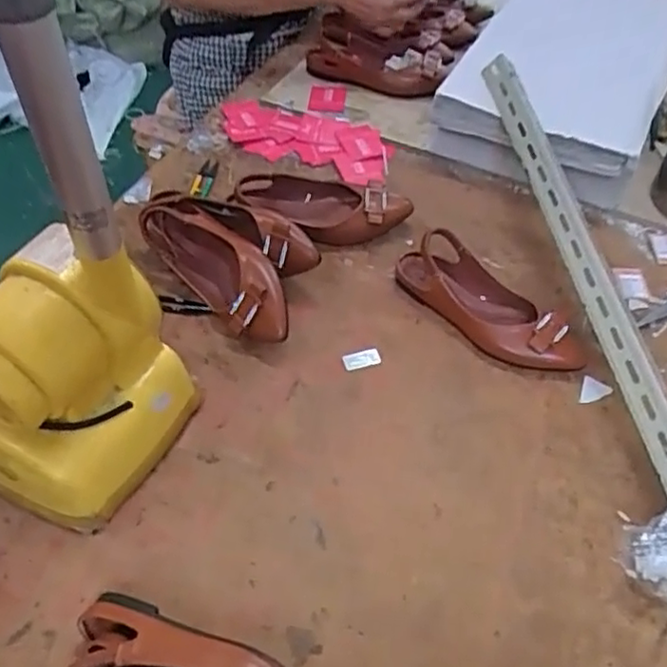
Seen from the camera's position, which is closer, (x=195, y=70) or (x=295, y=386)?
(x=295, y=386)

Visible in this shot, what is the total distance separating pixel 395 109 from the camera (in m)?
1.009

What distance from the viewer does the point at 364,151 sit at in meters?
0.948

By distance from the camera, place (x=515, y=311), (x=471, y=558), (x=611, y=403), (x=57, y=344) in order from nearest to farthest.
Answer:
(x=57, y=344), (x=471, y=558), (x=611, y=403), (x=515, y=311)

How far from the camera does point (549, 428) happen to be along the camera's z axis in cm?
66.4

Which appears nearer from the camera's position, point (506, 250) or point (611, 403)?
point (611, 403)

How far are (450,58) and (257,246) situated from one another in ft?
1.812

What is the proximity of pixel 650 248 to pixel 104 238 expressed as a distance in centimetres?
68.3

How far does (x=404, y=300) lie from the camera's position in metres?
0.789

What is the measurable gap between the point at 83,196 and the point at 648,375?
52.0 cm

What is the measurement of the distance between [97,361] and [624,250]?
0.657 meters

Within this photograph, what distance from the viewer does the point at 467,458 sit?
638 millimetres

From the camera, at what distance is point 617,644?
53.4cm

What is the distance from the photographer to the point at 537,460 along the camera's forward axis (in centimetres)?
64.2

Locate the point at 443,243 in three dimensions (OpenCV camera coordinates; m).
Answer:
(0.133, -0.109, 0.782)

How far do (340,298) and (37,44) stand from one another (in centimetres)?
46.7

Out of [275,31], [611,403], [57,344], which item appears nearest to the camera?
[57,344]

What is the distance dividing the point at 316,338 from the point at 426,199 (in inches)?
10.88

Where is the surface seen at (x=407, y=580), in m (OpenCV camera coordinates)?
(0.064, 0.216, 0.565)

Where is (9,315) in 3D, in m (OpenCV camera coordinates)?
(-0.248, -0.013, 0.495)

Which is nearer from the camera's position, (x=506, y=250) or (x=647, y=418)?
(x=647, y=418)

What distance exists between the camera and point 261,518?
60.1 cm

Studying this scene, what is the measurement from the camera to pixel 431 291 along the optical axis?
30.49 inches
